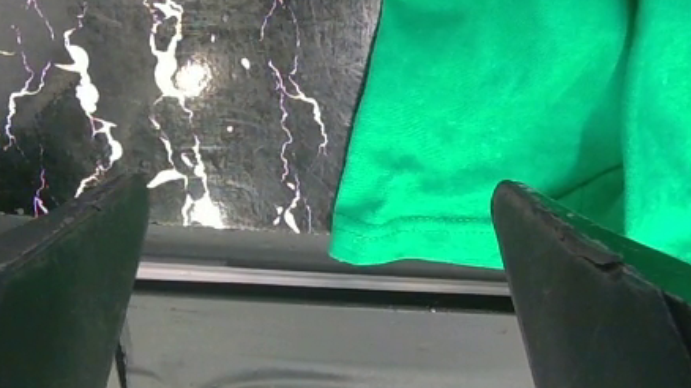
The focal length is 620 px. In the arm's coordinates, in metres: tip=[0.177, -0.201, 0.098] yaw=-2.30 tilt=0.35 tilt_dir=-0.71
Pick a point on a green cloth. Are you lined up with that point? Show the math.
Green cloth: pixel (605, 26)
Spot straight below the gripper: (326, 49)
Offset right in the image: about 0.088 m
Offset up in the image: about 0.021 m
Image right, in the arm's axes = (cos(yaw), sin(yaw)) = (cos(-2.30), sin(-2.30)) = (-0.666, -0.746)
Image up, in the arm's axes = (-sin(yaw), cos(yaw)) = (0.746, -0.666)
Move = offset right * image right + offset up * image up = 0.088 * (-0.666, -0.746) + 0.021 * (0.746, -0.666) = (-0.043, -0.080) m
Target = tip + move = (0.177, -0.201) + (-0.043, -0.080) = (0.134, -0.281) m
Length of the move = sqrt((-0.043)^2 + (-0.080)^2) = 0.091 m
Lined up (within 0.02 m)? 0.091 >= 0.02, so no
